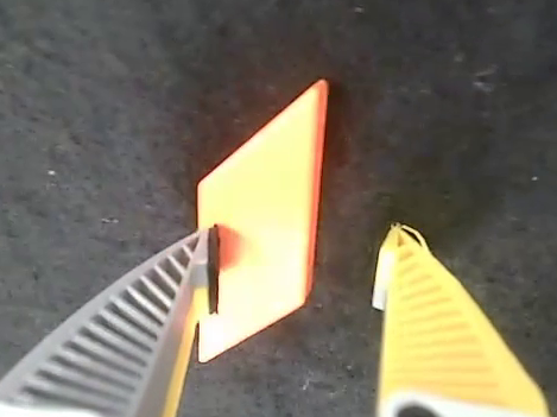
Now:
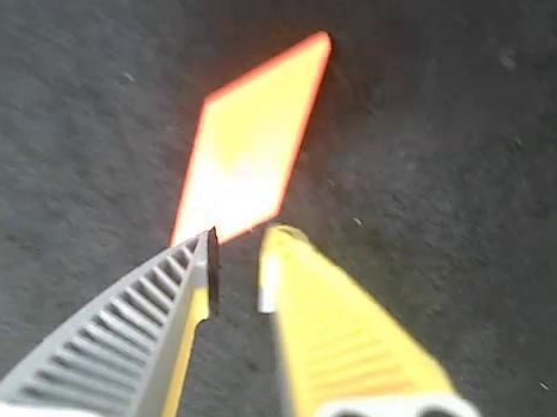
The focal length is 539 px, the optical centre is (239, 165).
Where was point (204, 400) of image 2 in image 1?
out of view
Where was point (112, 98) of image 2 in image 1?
[38, 197]
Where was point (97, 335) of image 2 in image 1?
on the gripper
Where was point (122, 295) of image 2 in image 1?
on the gripper
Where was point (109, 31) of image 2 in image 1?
[15, 129]
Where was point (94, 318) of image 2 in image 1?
on the gripper
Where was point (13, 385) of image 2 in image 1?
on the gripper
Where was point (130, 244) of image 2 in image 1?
hidden
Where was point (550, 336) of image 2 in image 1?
out of view
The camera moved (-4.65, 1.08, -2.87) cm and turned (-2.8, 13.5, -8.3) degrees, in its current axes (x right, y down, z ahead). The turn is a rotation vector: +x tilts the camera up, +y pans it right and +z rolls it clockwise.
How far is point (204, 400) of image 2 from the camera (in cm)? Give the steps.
Same point in image 1: out of view, so can't triangulate
Depth ≈ 19.7 cm
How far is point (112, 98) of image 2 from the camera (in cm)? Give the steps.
Same point in image 1: (38, 197)
Lens distortion: small
With the camera's turn undone = (38, 197) rotated by (2.8, -13.5, 8.3) degrees = (-124, 130)
Shift in x = -124 - 112 = -236 px
Pixels from centre = -124 - 239 = -363 px
Depth = (focal length × move right - pixels from centre × move ahead) / shift = (539 × (-4.65) - (-363) × (-2.87)) / (-236) = (-2506.35 - 1041.81) / (-236) = -3548.16 / (-236) = 15.0 cm
